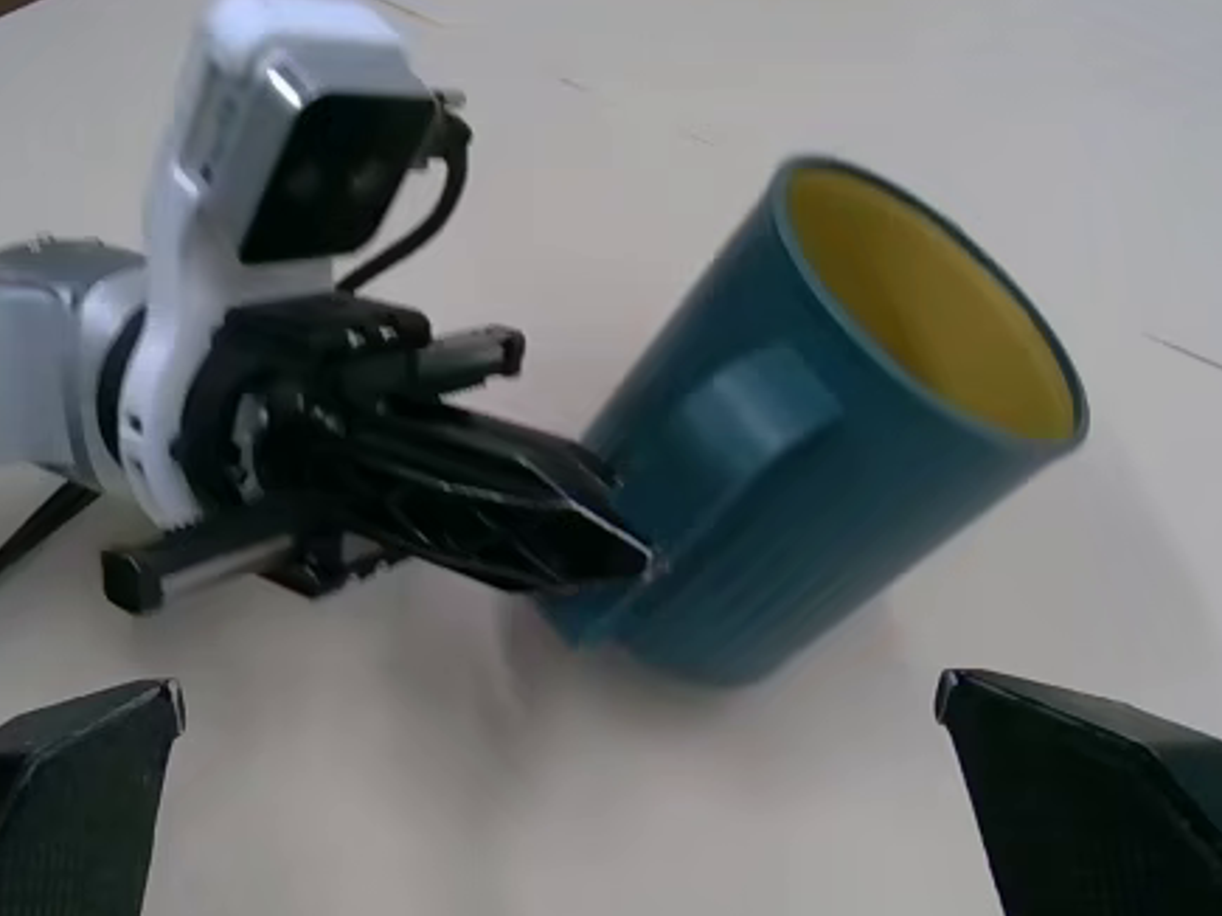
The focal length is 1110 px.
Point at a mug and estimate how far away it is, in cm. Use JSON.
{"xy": [855, 386], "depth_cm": 20.1}
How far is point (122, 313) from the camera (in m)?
0.25
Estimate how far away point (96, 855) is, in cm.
8.2
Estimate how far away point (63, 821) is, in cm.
7.6
